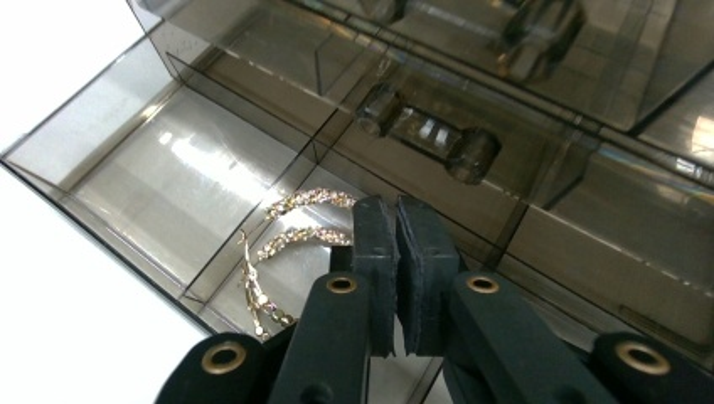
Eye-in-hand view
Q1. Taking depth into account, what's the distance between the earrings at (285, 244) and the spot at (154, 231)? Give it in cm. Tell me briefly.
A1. Roughly 4.9 centimeters in a straight line.

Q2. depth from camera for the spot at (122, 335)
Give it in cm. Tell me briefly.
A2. Close to 11.9 centimeters.

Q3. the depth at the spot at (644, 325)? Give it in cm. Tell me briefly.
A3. Maybe 11.9 centimeters.

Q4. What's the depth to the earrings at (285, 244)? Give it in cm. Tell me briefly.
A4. Close to 13.1 centimeters.

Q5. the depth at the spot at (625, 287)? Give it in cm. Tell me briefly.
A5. Approximately 12.4 centimeters.

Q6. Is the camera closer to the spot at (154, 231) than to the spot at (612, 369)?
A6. no

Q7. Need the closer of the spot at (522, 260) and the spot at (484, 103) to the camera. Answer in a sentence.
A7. It looks like the spot at (484, 103) is nearer.

